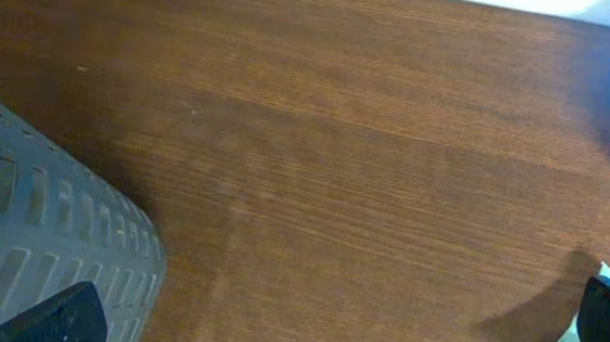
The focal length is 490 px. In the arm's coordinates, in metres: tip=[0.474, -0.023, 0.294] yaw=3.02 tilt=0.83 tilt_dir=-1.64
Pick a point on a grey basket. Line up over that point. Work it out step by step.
Grey basket: pixel (2, 225)
Where the gripper would land: (365, 320)
Offset right in the image ~ -0.138 m
Offset up in the image ~ 0.031 m
Image right, in the arm's axes = (cos(yaw), sin(yaw)) = (cos(3.02), sin(3.02)) = (-0.993, 0.121)
Image up, in the arm's axes = (-sin(yaw), cos(yaw)) = (-0.121, -0.993)
Move = offset right * image right + offset up * image up = -0.138 * (-0.993, 0.121) + 0.031 * (-0.121, -0.993) = (0.133, -0.047) m
New position = tip + move = (0.474, -0.023) + (0.133, -0.047) = (0.607, -0.070) m
Distance to move = sqrt(0.133**2 + (-0.047)**2) = 0.141 m
Lined up before the move (within 0.02 m)? 0.141 >= 0.02, so no
